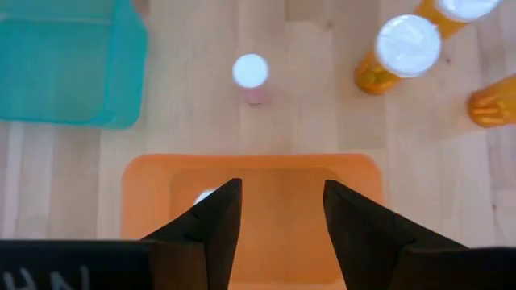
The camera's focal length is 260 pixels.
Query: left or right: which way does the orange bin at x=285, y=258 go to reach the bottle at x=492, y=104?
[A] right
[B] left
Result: [A]
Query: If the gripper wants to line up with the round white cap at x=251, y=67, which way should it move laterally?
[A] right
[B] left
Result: [B]
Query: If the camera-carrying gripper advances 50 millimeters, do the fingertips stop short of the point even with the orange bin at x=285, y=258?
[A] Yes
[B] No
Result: [A]
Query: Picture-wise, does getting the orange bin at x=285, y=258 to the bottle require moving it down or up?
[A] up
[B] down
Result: [A]
